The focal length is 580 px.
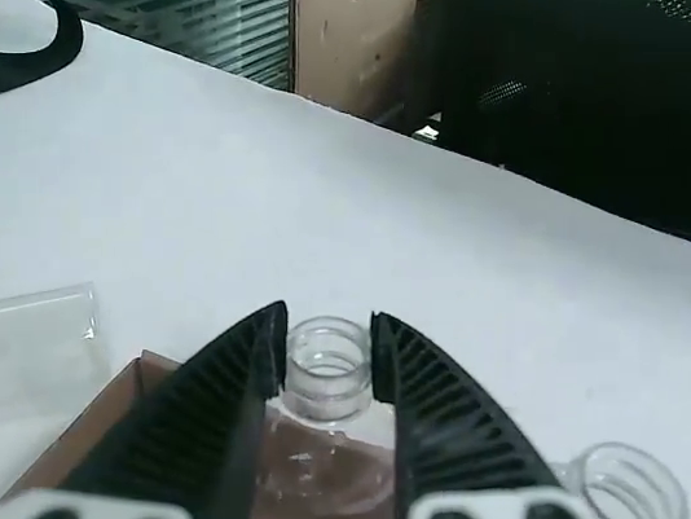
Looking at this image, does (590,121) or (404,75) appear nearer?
(590,121)

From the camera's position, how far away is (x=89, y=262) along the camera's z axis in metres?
0.306

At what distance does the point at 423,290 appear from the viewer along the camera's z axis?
12.11 inches

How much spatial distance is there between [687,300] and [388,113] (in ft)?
3.758

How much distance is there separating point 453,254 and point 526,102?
218mm

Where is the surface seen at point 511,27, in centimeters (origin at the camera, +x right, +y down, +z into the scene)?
(12.9, -18.0, 45.6)

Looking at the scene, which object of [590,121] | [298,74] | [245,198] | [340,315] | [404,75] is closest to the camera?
[340,315]

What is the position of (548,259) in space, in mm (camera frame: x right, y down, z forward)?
(116, 0, 336)

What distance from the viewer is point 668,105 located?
415 mm

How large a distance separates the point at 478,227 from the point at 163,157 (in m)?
0.214

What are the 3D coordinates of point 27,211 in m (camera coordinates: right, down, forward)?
(-0.183, -0.028, 0.336)

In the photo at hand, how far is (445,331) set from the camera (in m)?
0.285

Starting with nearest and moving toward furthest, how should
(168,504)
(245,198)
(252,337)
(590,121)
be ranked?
1. (168,504)
2. (252,337)
3. (245,198)
4. (590,121)

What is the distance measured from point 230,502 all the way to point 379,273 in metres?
0.229

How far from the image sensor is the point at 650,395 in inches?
10.35

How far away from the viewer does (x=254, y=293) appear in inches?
11.65

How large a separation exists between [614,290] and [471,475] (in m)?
0.263

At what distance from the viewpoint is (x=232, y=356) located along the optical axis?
4.61 inches

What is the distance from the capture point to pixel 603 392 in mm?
261

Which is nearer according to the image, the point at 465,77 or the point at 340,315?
the point at 340,315

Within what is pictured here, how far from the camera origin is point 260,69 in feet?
3.365

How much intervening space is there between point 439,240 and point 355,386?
0.216m

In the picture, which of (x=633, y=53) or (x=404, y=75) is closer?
(x=633, y=53)
